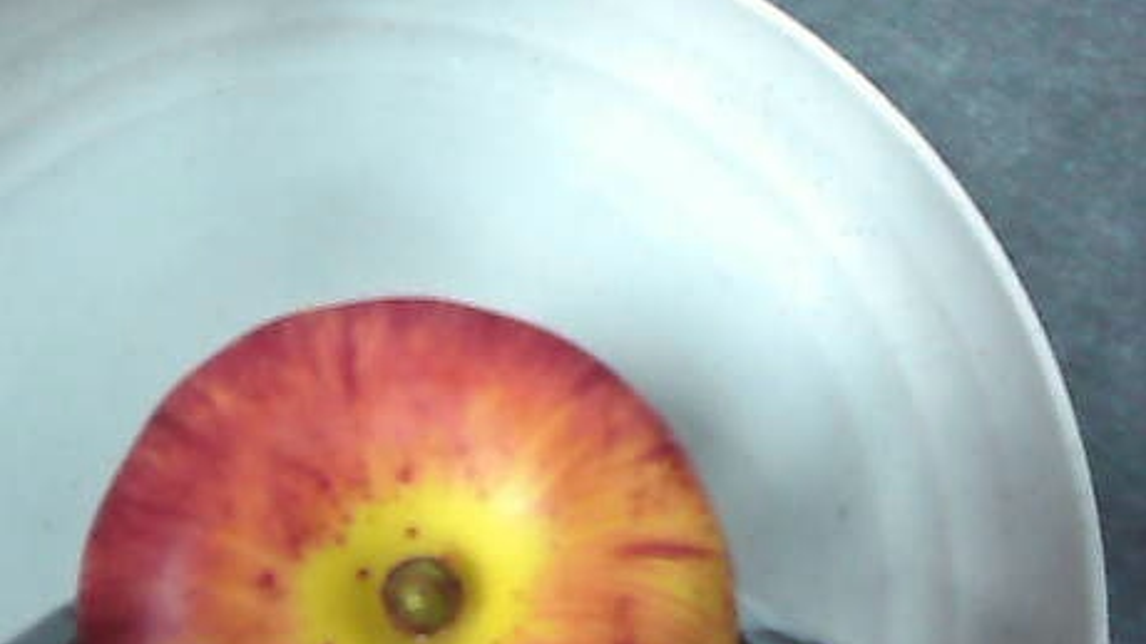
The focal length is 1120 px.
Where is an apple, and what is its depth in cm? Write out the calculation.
Pixel: (408, 620)
Endpoints: (80, 640), (734, 625)
Size in the image = sqrt((734 - 80)**2 + (640 - 625)**2) = 654 px
Physical size ~ 6.4 cm
Distance = focal length * physical size / size in the image = 1120 * 6.4 / 654 = 11.0 cm
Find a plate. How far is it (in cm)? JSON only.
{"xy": [215, 115], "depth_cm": 19.6}
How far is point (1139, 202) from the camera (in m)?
0.174
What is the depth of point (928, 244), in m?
0.149
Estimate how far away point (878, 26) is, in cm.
18.8
